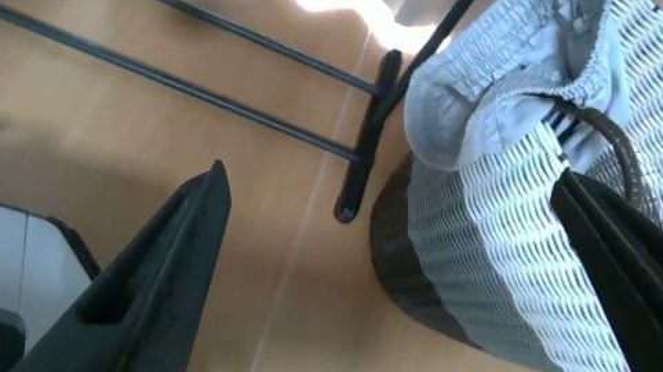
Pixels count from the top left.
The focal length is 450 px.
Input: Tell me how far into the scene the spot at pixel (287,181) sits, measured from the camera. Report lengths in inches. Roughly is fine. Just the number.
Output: 31
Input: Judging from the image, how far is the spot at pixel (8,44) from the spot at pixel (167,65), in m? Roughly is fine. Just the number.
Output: 0.23
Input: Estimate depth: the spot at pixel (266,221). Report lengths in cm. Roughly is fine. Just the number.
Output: 76
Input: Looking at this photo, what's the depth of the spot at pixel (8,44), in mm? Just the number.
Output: 728
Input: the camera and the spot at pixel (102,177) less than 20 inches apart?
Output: no
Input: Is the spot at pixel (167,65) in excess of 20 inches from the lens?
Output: yes
